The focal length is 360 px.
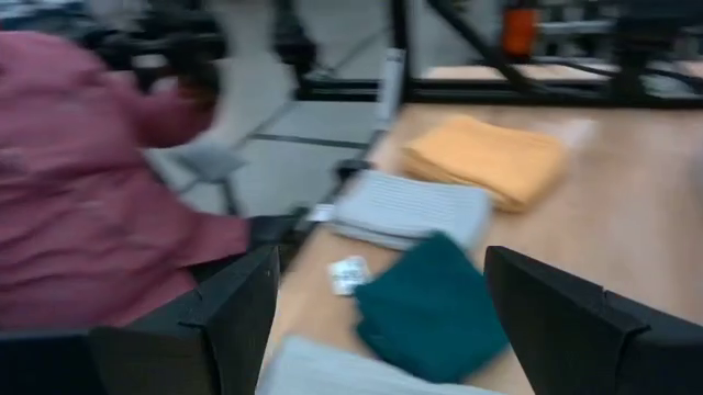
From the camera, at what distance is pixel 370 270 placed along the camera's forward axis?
395mm

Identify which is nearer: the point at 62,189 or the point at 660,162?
the point at 660,162

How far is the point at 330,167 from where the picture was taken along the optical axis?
214.9 cm

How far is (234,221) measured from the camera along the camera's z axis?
2.463 ft

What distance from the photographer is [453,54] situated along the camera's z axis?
9.730ft

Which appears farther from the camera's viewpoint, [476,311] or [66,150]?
[66,150]

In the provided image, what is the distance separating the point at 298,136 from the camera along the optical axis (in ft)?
8.326

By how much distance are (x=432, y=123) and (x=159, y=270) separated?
1.727 feet

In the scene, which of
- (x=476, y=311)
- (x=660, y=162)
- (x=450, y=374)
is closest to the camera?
(x=450, y=374)

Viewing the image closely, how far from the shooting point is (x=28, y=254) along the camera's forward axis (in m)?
0.472

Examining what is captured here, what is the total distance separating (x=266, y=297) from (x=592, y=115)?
2.068 ft

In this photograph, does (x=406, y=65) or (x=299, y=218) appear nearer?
(x=299, y=218)

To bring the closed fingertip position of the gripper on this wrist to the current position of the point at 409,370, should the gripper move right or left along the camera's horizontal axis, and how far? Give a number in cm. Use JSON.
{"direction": "right", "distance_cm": 3.5}

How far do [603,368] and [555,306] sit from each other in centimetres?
1.4

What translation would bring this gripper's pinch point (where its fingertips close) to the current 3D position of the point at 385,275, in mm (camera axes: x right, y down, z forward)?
(22, 56, 244)

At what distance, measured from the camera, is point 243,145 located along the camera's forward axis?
8.488 feet

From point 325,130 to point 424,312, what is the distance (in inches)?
91.32

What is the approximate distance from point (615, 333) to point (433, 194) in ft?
1.278

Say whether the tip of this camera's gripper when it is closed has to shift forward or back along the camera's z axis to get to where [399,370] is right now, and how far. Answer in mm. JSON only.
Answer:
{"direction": "forward", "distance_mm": 177}

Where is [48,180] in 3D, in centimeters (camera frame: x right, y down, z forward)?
(-43.0, -2.9, 49.9)

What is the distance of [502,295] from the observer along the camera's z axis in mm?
97

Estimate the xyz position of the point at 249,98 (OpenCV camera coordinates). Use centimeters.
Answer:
(-96.8, -96.7, 334.6)

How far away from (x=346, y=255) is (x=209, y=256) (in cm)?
35.5

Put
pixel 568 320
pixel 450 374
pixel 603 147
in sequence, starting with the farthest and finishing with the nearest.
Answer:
1. pixel 603 147
2. pixel 450 374
3. pixel 568 320

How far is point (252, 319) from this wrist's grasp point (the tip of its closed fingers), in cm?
4.4

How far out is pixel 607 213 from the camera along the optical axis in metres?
0.397

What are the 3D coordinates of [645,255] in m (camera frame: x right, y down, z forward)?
(0.289, 0.054, 0.348)
